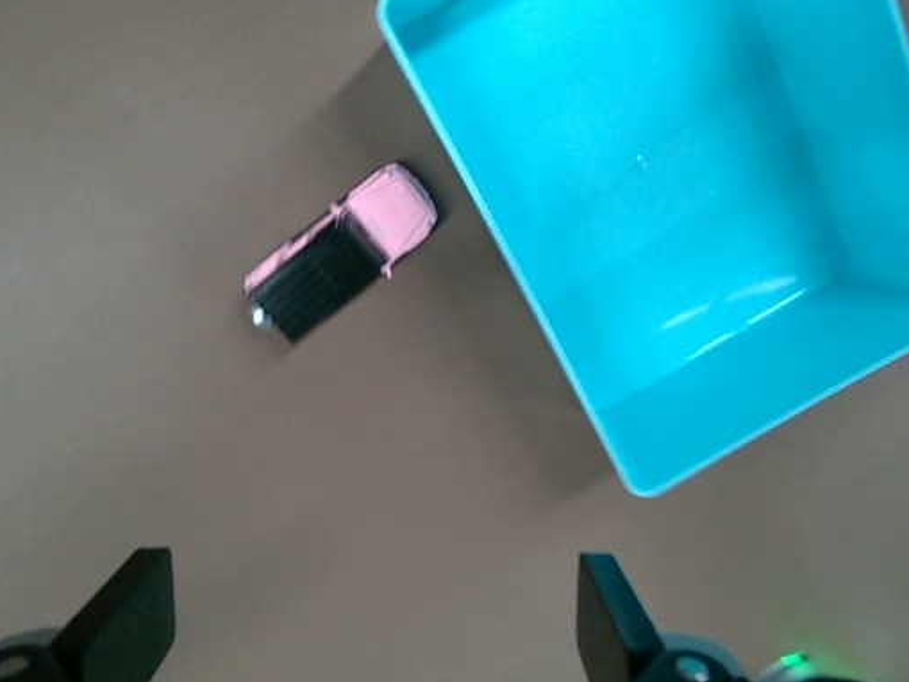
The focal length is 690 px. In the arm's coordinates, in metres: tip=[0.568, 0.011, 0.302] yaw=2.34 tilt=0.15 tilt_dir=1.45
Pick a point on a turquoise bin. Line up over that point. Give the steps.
Turquoise bin: at (663, 77)
Going straight down, the gripper lands at: (364, 308)
Error right in the image: about 0.191 m
Error up in the image: about 0.141 m
Image right, in the arm's axes = (cos(yaw), sin(yaw)) = (cos(2.34), sin(2.34)) = (-0.696, 0.718)
Image up, in the arm's axes = (-sin(yaw), cos(yaw)) = (-0.718, -0.696)
Move = error right * image right + error up * image up = 0.191 * (-0.696, 0.718) + 0.141 * (-0.718, -0.696) = (-0.234, 0.039) m
Target = tip + move = (0.568, 0.011) + (-0.234, 0.039) = (0.334, 0.050) m
Distance to move = sqrt((-0.234)^2 + 0.039^2) = 0.237 m
Lined up before the move (within 0.02 m)? 0.237 >= 0.02, so no
